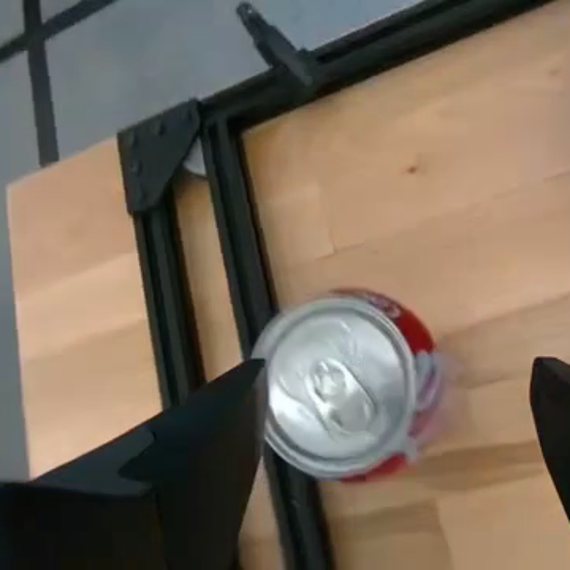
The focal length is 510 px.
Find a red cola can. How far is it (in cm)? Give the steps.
Location: (344, 388)
Opposite edges: (336, 294), (362, 477)
Span in the image = sqrt((362 - 336)^2 + (477 - 294)^2) = 185 px
Actual span ≈ 6.1 cm
Depth = focal length * actual span / span in the image = 510 * 6.1 / 185 = 16.8 cm
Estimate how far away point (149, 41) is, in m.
1.420
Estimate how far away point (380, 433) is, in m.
0.160
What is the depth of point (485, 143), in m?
0.294
